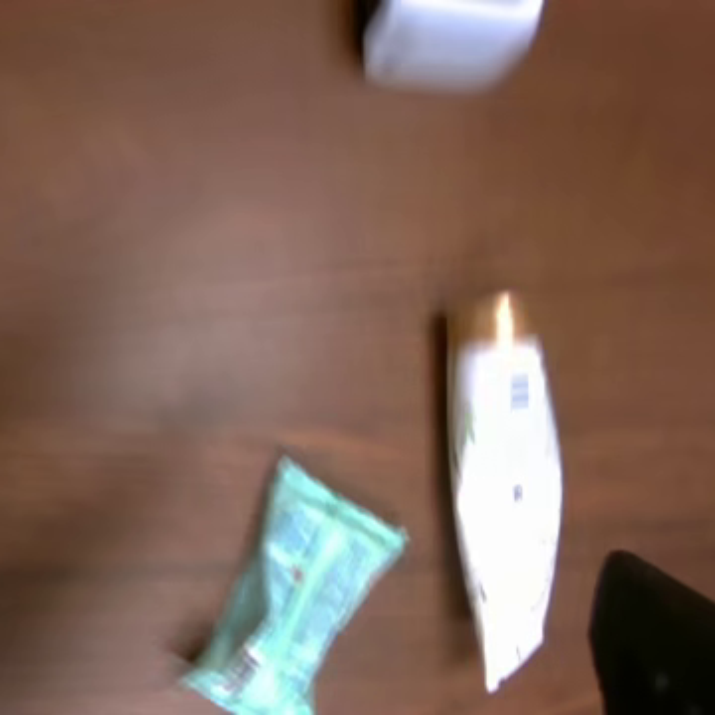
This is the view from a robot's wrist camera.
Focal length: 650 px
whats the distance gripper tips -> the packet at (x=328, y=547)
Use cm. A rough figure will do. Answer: 26 cm
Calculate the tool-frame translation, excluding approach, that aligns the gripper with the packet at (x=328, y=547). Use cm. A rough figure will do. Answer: right: 3 cm; down: 17 cm
